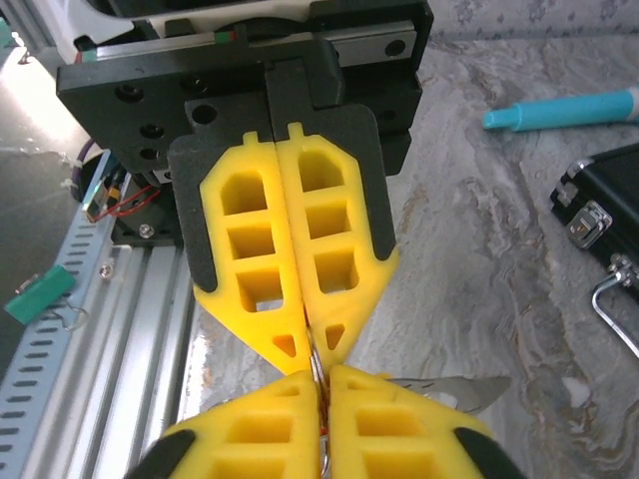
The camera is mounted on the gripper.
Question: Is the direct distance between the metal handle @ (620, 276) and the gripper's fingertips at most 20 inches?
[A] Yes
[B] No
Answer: [A] Yes

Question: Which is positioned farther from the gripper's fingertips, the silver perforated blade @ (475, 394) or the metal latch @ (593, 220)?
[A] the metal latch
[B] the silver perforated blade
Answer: [A] the metal latch

